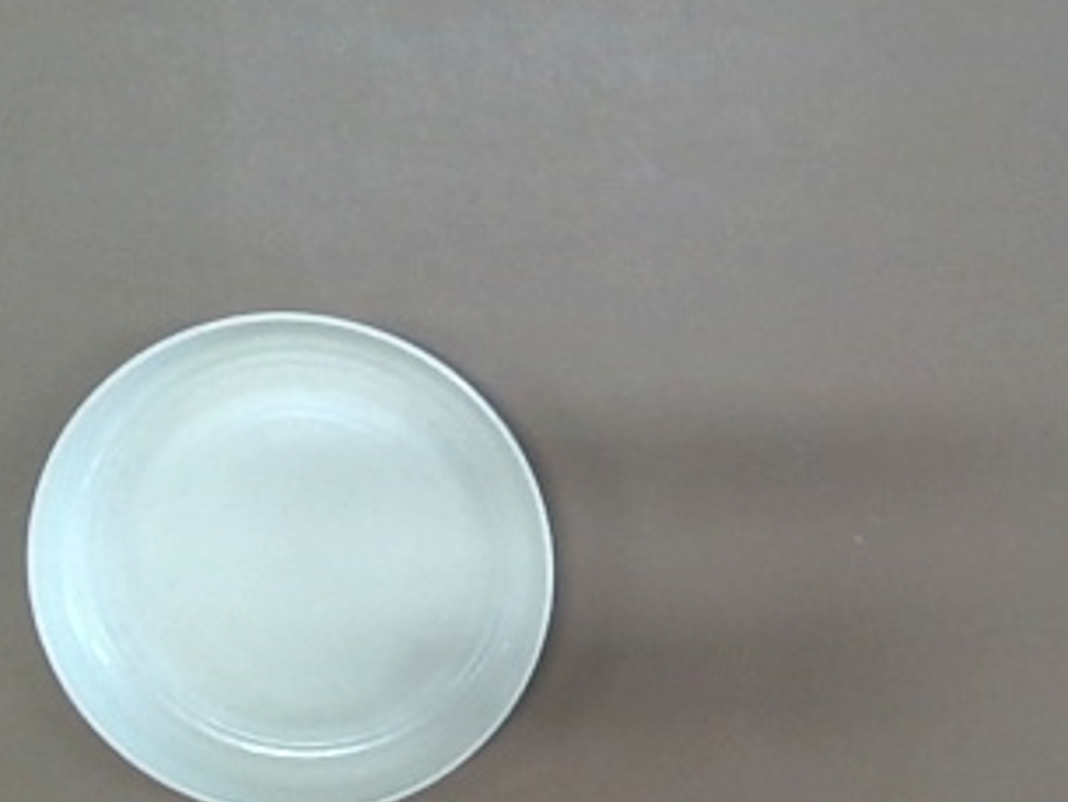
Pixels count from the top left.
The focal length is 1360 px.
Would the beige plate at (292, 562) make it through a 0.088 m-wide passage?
no
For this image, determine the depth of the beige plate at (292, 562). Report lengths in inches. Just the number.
21.0
